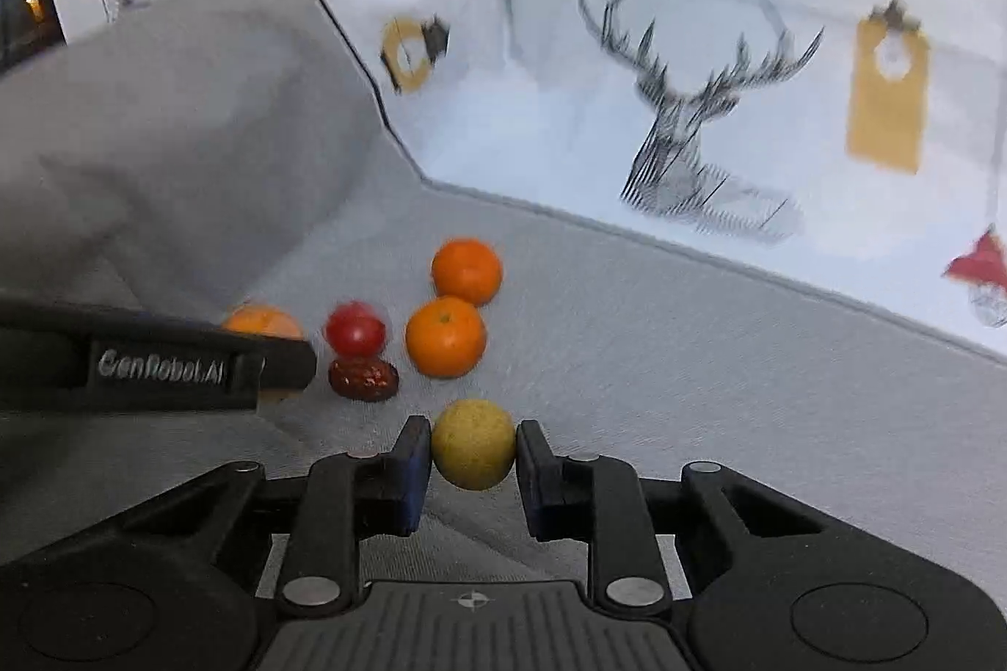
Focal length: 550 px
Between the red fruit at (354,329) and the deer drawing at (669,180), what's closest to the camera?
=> The red fruit.
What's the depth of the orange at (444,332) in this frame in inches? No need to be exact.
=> 10 inches.
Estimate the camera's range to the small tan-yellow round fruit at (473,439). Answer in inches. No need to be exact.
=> 5 inches.
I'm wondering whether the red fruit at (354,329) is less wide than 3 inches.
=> Yes.
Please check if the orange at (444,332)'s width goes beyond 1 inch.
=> Yes.
